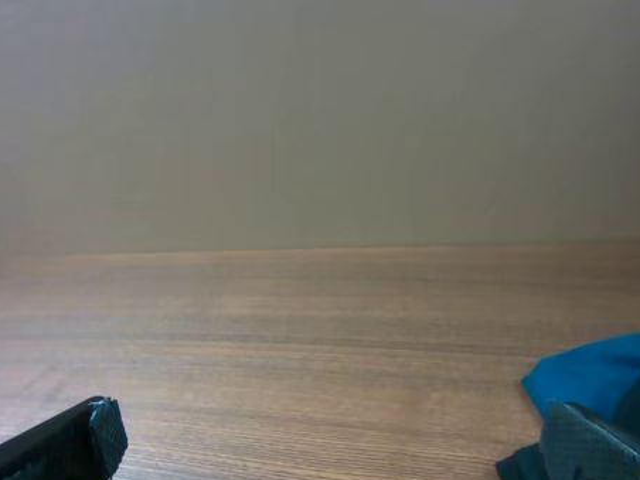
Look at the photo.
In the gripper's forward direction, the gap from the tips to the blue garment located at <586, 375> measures 8 inches.
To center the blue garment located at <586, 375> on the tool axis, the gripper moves 7 inches right and 6 inches down.
